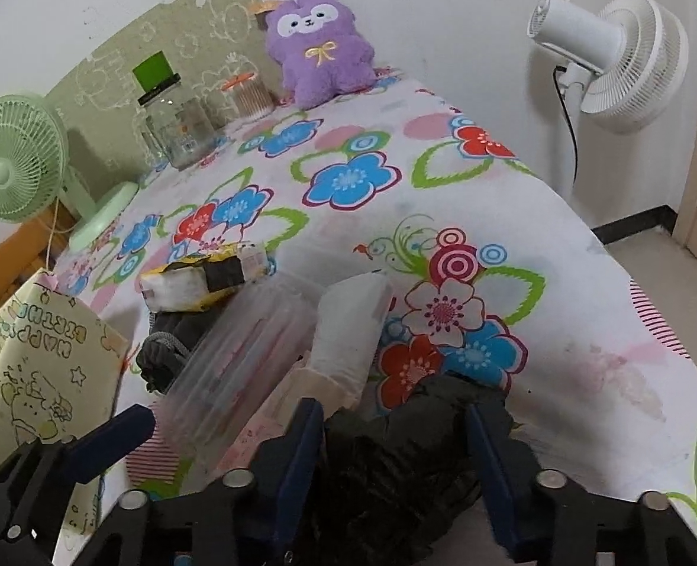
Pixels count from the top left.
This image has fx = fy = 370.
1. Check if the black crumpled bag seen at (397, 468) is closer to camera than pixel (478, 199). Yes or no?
yes
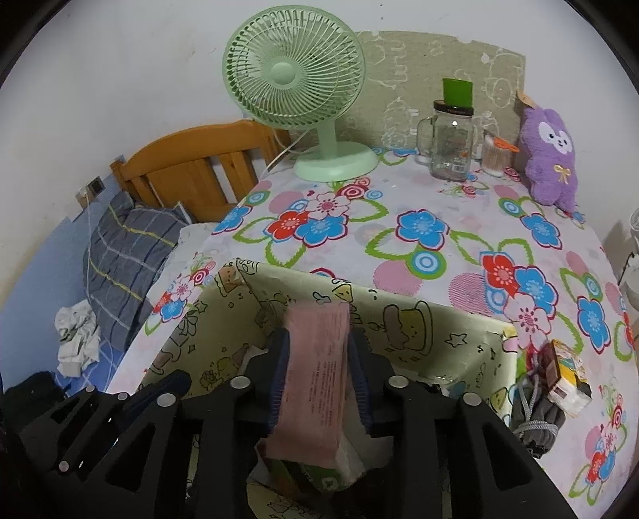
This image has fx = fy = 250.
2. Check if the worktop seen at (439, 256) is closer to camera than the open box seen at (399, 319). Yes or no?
no
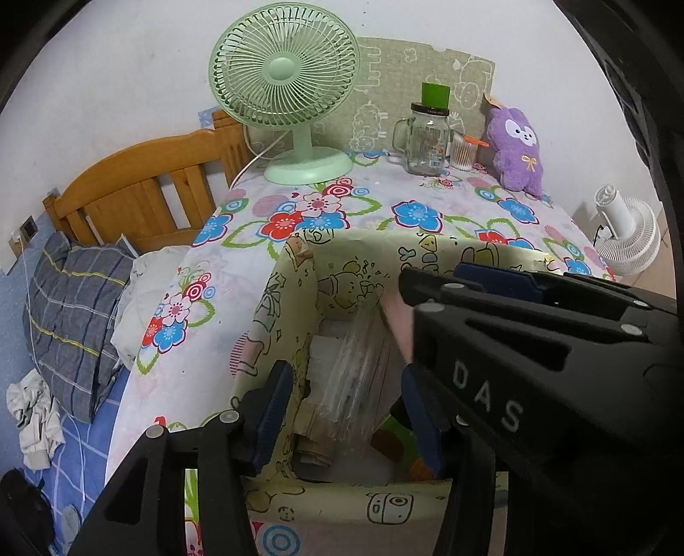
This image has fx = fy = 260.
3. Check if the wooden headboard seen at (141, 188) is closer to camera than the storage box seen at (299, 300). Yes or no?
no
